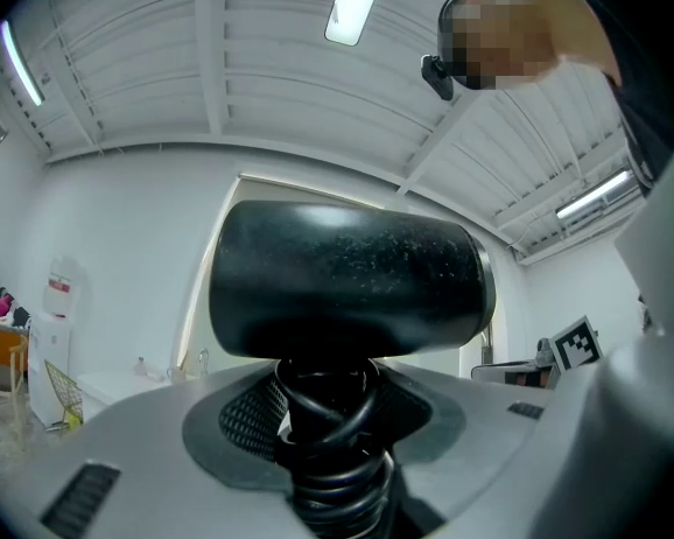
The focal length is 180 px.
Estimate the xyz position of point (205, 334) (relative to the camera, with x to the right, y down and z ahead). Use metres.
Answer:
(-0.960, 0.476, 1.054)

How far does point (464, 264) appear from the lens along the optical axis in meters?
0.08

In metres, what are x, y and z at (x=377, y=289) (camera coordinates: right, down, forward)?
(0.017, 0.009, 0.074)

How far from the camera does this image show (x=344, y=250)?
0.248 ft

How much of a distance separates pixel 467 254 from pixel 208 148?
228.3 cm

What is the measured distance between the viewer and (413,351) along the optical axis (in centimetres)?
9.3

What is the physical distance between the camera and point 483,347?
6.244 feet

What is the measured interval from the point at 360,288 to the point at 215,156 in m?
2.11

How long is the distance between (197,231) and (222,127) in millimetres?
1046

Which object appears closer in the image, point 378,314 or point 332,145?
point 378,314

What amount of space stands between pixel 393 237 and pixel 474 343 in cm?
264.8

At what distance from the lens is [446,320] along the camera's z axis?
8.1 centimetres

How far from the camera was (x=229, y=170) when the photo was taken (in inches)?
53.70

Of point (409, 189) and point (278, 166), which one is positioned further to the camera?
point (409, 189)

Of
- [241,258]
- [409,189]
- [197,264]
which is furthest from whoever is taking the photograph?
[409,189]

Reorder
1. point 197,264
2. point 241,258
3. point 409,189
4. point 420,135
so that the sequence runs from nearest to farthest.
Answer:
point 241,258
point 197,264
point 420,135
point 409,189

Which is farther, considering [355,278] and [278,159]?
[278,159]

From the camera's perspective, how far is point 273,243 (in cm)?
7.1

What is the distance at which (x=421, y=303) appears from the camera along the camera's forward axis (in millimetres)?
77

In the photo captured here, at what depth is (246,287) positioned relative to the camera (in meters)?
0.07

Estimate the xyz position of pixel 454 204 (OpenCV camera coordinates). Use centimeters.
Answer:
(155.2, -85.7, 204.4)

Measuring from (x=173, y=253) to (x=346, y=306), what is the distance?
1.53 meters

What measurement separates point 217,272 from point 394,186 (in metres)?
2.32
